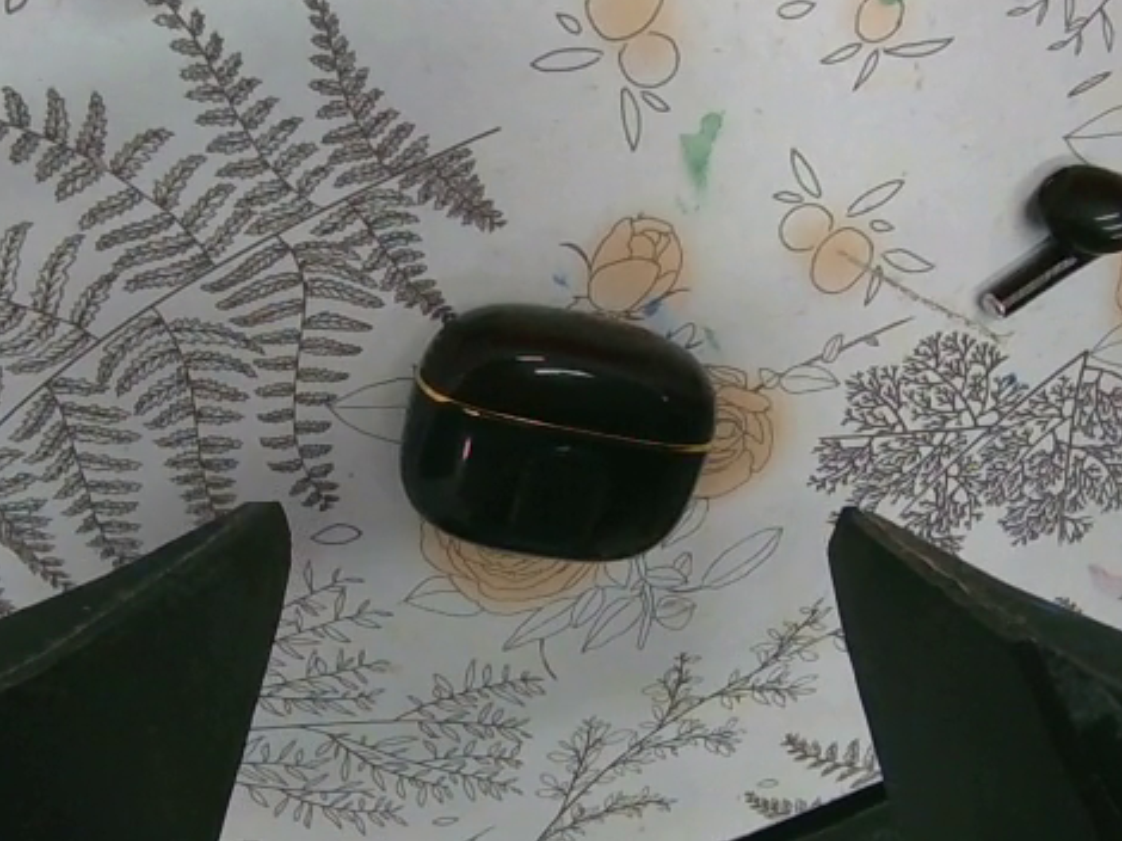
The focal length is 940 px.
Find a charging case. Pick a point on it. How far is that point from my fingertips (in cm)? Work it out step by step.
Where the fingertips would meet: pixel (559, 528), depth ≈ 14.9 cm
Charging case: pixel (562, 457), depth ≈ 15.6 cm
Ahead = object depth − fingertip depth = 15.6 − 14.9 = 0.7 cm
Right of the fingertips ≈ 0.0 cm
Down from the fingertips ≈ -1.1 cm
Total distance = √(ahead² + right² + down²) = √(0.7² + 0.0² + (-1.1)²) = 1.3 cm
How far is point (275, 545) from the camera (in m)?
0.145
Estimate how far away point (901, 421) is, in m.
0.191
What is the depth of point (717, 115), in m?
0.158
